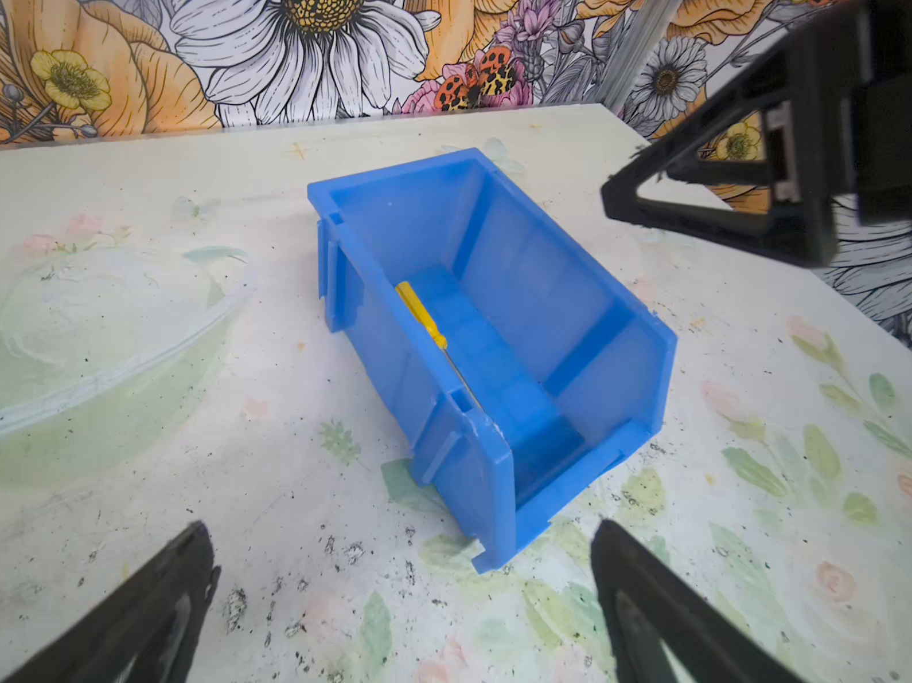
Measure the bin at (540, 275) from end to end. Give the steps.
True size ~ 24.7 cm
Edges: (380, 169), (595, 479)
Size in the image = sqrt((595 - 380)**2 + (479 - 169)**2) = 377 px
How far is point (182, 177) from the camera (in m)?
0.418
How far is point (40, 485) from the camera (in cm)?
23.9
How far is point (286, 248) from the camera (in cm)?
38.2
